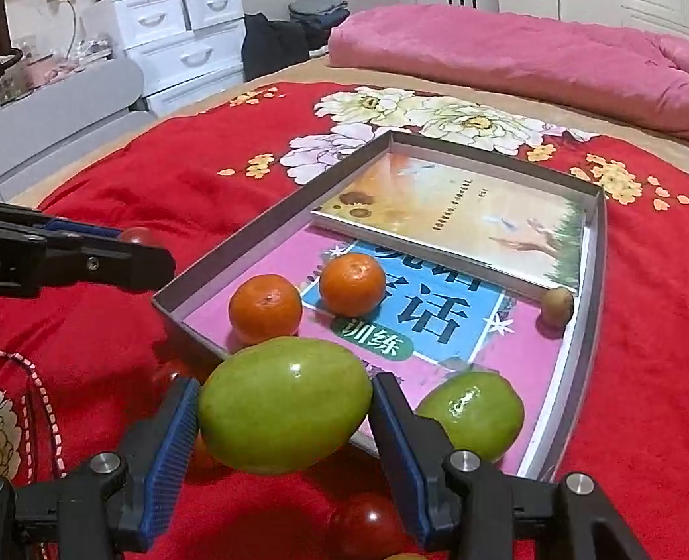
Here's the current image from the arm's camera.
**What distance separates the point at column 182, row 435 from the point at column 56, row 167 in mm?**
1276 mm

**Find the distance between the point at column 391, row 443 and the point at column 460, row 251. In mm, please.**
201 mm

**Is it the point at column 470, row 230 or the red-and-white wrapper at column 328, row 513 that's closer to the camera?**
This photo doesn't show any red-and-white wrapper.

